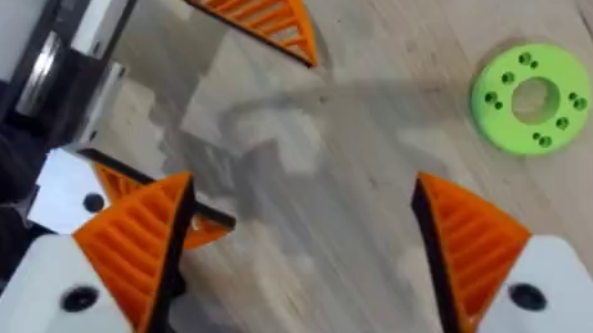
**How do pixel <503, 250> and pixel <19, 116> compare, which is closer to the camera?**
pixel <503, 250>

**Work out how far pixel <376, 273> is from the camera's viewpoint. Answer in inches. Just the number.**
17.0

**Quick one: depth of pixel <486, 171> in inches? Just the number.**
16.1

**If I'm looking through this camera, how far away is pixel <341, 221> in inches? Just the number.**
16.7

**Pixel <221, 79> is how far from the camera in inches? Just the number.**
16.0

